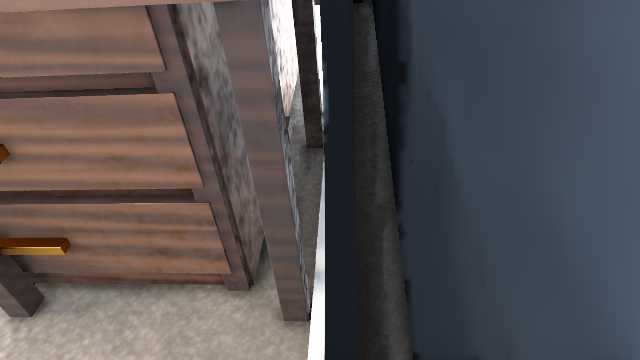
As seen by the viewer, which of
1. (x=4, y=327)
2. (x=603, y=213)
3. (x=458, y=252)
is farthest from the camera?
(x=4, y=327)

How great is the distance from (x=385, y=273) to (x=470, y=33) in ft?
2.097

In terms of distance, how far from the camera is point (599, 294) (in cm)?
17.3

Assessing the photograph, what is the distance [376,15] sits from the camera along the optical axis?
1834 millimetres

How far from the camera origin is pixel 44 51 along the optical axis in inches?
21.97

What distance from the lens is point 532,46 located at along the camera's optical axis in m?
0.234

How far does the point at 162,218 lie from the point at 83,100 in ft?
0.801

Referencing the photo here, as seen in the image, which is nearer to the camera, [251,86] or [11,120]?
[251,86]

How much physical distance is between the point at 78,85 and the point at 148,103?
110 mm

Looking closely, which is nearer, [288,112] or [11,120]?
[11,120]

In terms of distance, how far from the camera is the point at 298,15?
101.9cm

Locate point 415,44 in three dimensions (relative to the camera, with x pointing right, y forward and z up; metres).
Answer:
(0.154, 0.680, 0.218)

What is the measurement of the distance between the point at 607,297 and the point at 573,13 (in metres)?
0.124

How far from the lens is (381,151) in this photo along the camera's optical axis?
1.239m

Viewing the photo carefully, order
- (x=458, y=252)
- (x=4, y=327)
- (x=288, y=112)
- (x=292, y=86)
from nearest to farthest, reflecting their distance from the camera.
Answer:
(x=458, y=252)
(x=4, y=327)
(x=288, y=112)
(x=292, y=86)

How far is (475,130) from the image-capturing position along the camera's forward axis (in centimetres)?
34.7

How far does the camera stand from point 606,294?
0.168 m

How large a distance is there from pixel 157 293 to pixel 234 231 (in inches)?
10.61

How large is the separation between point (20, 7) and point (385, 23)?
3.515ft

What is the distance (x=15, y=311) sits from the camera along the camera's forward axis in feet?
2.848

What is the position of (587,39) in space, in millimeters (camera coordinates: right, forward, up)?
(113, 179, 60)

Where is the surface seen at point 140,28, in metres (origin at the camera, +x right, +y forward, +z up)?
(-0.225, 0.530, 0.190)

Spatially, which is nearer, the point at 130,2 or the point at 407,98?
the point at 130,2
